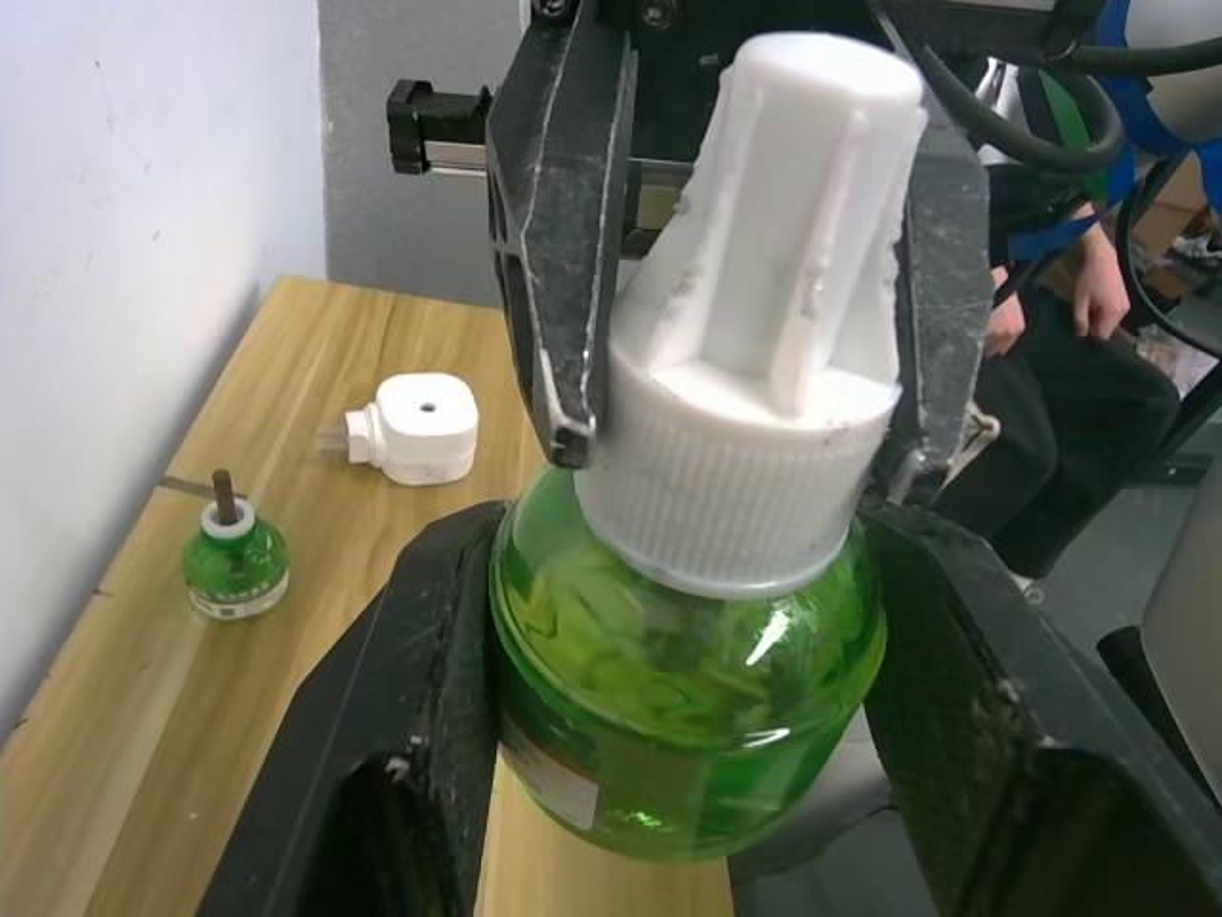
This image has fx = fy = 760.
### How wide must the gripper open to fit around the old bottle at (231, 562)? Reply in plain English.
About 0.042 m across.

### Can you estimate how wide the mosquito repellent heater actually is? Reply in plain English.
I'd estimate 0.070 m.

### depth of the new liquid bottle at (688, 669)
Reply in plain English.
About 0.066 m.

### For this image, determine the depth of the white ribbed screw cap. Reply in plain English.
Roughly 0.058 m.

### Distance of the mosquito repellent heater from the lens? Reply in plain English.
Depth: 0.398 m.

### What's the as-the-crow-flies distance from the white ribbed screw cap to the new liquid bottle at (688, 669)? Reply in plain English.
Approximately 0.028 m.

